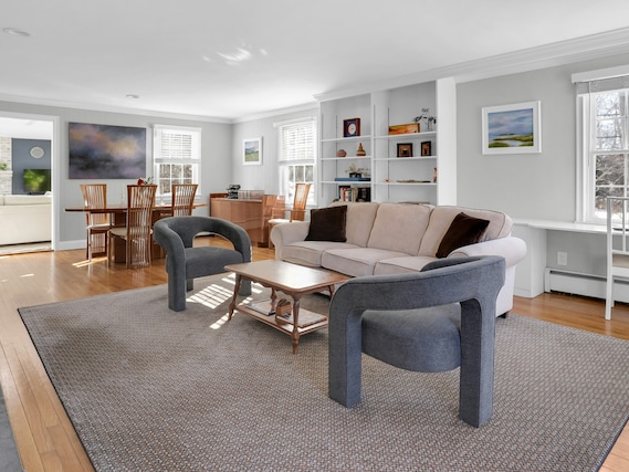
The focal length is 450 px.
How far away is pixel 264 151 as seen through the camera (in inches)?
333

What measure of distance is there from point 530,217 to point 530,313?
130 centimetres

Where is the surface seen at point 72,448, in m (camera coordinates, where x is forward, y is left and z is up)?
(1.93, 1.02, -0.89)

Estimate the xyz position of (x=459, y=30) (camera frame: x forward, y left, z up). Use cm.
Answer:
(382, -125, 177)

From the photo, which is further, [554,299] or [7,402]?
[554,299]

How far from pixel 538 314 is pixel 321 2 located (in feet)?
9.97

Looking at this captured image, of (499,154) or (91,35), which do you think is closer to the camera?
(91,35)

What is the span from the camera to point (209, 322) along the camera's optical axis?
359cm

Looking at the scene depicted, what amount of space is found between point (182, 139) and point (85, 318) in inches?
224

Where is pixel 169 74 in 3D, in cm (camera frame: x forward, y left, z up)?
(547, 174, 195)

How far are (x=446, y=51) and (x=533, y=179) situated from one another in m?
1.59

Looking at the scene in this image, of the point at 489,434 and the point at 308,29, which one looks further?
the point at 308,29

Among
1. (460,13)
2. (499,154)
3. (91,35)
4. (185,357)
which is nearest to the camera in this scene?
(185,357)

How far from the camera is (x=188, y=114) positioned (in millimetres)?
8530

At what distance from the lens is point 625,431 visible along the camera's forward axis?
1.98 metres

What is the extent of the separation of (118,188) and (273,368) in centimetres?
630

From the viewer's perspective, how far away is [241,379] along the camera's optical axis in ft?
8.36

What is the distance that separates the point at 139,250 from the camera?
604cm

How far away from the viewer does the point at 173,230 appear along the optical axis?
170 inches

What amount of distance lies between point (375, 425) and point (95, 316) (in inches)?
106

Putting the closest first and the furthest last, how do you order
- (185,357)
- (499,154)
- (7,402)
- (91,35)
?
(7,402) < (185,357) < (91,35) < (499,154)

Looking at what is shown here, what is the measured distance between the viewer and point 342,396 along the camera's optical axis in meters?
2.21

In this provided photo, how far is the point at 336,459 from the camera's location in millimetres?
1789
